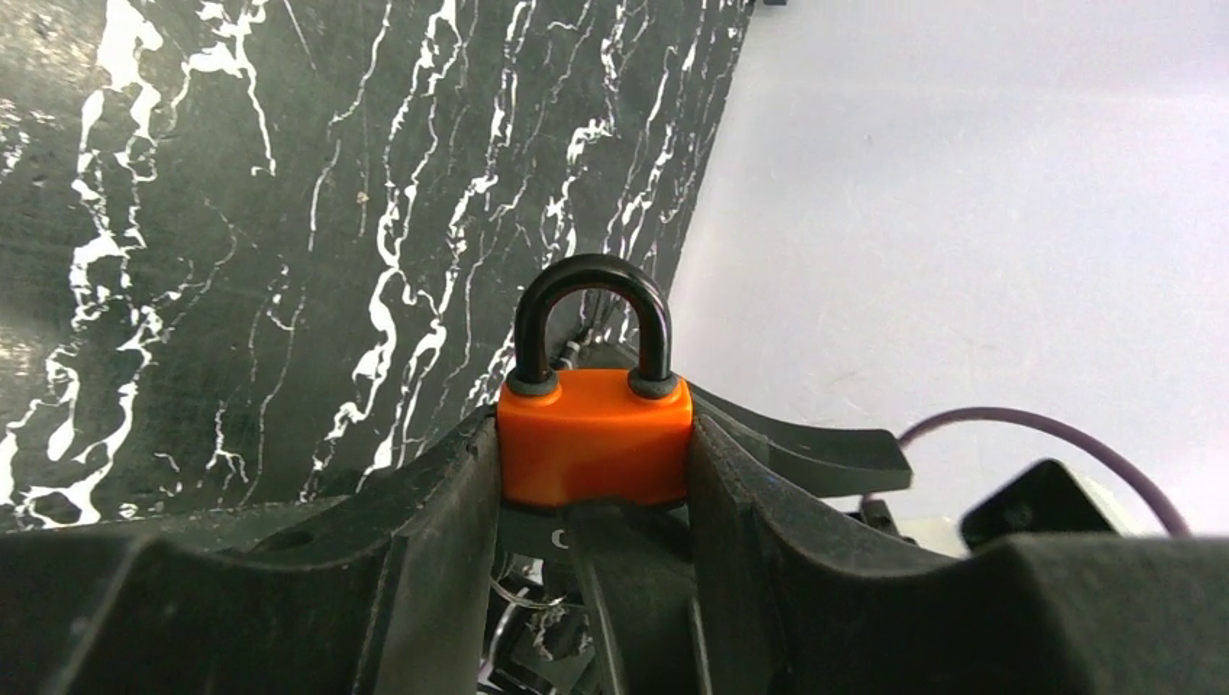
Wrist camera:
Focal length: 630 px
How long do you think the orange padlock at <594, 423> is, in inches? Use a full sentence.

The length of the orange padlock at <594, 423> is about 2.1 inches.

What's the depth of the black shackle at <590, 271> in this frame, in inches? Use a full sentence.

The black shackle at <590, 271> has a depth from the camera of 4.9 inches.

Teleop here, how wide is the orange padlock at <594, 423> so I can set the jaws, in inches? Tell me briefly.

Width-wise, the orange padlock at <594, 423> comes in at 1.5 inches.

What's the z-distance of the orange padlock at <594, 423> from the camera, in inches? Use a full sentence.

By my estimate, the orange padlock at <594, 423> is 5.1 inches from the camera.

